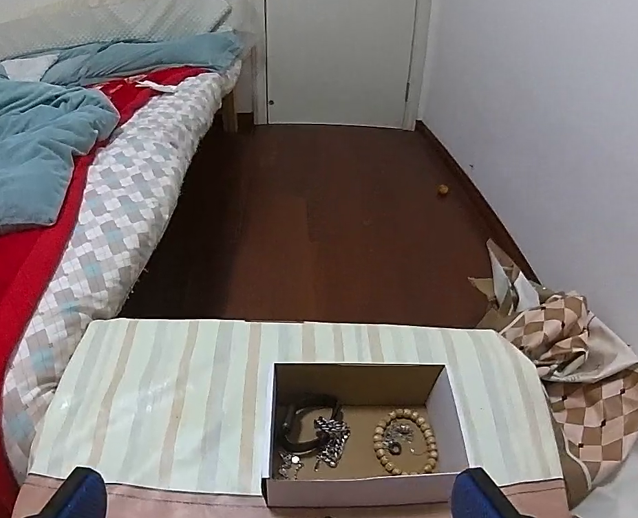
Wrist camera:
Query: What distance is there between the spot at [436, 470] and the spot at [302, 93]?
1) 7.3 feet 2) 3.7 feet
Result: 1
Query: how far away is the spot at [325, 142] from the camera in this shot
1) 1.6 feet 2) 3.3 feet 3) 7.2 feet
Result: 3
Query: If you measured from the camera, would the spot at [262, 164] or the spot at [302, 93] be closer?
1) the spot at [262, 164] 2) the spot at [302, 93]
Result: 1
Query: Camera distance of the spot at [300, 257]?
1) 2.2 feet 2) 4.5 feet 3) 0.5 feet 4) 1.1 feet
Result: 2
